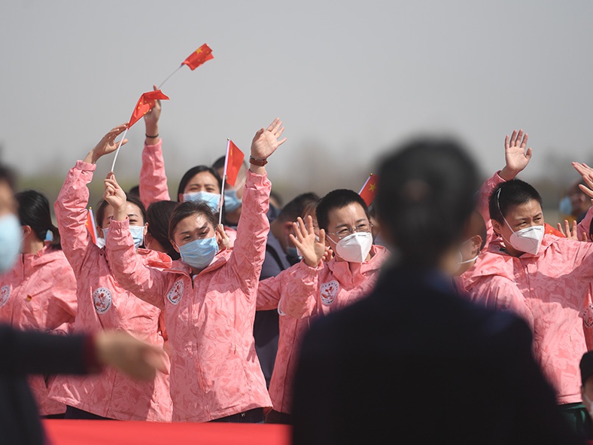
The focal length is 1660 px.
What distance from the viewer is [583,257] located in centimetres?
928

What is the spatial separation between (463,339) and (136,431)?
394cm

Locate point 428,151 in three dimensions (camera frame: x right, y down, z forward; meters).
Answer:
(0.28, -0.15, 3.51)

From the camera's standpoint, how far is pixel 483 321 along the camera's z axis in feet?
11.3

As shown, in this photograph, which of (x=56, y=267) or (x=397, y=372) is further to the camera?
(x=56, y=267)

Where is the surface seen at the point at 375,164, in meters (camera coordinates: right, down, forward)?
(0.18, -0.13, 3.73)

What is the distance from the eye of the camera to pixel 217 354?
8.76 metres

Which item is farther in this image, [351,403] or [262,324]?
[262,324]

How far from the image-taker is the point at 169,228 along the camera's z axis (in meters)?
9.67

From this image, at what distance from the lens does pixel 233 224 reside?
13.4 meters

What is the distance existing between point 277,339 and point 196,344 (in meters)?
2.45

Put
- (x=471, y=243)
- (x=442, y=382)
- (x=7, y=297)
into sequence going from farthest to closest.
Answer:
1. (x=7, y=297)
2. (x=471, y=243)
3. (x=442, y=382)

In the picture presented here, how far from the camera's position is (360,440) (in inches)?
134

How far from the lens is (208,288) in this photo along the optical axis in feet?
29.8

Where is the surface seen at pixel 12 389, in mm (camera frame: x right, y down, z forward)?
(-692, 407, 4041)

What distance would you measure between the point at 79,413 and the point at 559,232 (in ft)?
11.8

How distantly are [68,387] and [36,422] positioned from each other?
18.8 feet

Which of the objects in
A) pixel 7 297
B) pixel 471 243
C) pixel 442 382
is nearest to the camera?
pixel 442 382

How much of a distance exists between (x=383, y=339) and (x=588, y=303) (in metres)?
6.51

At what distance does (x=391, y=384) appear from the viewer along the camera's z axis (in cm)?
339

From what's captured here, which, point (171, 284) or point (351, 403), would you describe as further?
point (171, 284)

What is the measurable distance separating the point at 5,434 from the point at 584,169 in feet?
18.2

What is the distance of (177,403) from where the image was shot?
892cm
